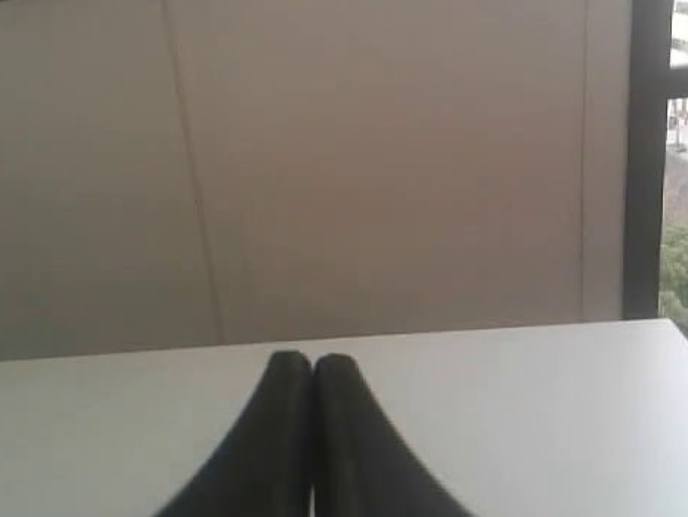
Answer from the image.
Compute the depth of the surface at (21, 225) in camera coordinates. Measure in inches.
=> 38.7 in.
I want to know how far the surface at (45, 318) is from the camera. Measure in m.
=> 1.040 m.
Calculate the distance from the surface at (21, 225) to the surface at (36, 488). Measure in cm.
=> 48.9 cm.
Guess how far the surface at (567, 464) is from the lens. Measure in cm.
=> 56.5 cm.
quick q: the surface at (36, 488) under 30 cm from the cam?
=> No.
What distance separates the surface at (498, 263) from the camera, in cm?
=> 103.2 cm.
